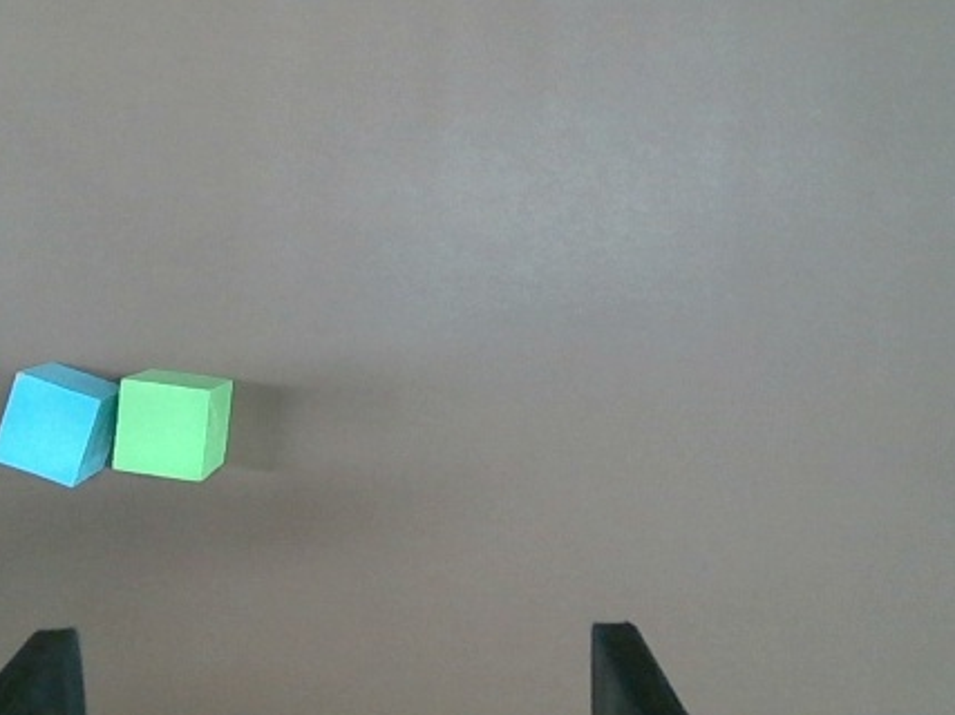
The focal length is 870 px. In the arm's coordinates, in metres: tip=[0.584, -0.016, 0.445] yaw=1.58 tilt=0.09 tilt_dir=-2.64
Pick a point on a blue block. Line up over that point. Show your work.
Blue block: pixel (57, 432)
Spot straight below the gripper: (402, 382)
Offset right in the image ~ -0.222 m
Offset up in the image ~ -0.024 m
Image right, in the arm's axes = (cos(yaw), sin(yaw)) = (cos(1.58), sin(1.58)) = (-0.009, 1.000)
Image up, in the arm's axes = (-sin(yaw), cos(yaw)) = (-1.000, -0.009)
Move = offset right * image right + offset up * image up = -0.222 * (-0.009, 1.000) + (-0.024) * (-1.000, -0.009) = (0.026, -0.222) m
Target = tip + move = (0.584, -0.016) + (0.026, -0.222) = (0.610, -0.238) m
Length of the move = sqrt(0.026**2 + (-0.222)**2) = 0.224 m
Already lined up (within 0.02 m)? 0.224 >= 0.02, so no
